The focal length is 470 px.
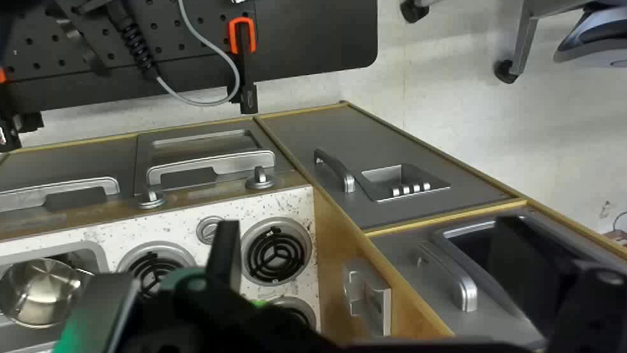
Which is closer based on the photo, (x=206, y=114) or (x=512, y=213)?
(x=512, y=213)

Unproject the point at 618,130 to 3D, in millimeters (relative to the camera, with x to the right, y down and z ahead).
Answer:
(1064, -160, 1693)

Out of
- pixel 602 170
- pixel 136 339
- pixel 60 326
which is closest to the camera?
pixel 136 339

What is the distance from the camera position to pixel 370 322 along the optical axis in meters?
0.587

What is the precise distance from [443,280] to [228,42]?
358 millimetres

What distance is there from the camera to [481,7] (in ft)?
4.454

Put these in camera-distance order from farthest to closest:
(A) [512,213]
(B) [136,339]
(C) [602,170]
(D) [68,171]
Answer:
1. (C) [602,170]
2. (D) [68,171]
3. (A) [512,213]
4. (B) [136,339]

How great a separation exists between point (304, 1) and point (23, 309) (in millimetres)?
657

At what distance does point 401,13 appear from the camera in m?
1.290

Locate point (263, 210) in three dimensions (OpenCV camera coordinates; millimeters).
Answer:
(-83, 57, 768)

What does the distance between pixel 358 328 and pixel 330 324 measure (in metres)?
0.158

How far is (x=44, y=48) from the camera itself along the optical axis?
470 millimetres

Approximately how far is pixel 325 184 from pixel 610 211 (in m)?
1.520

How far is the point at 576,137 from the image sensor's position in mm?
1645

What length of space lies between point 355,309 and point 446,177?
0.984ft

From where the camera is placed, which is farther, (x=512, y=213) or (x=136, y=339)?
(x=512, y=213)

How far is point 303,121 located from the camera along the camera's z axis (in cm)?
116.5

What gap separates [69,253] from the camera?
2.342 ft

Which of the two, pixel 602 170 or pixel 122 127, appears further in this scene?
pixel 602 170

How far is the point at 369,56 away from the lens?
582mm

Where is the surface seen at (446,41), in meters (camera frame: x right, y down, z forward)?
(0.380, -0.386, 1.361)

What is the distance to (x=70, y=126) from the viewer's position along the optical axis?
1.134 m

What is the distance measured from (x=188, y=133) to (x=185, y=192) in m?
0.389
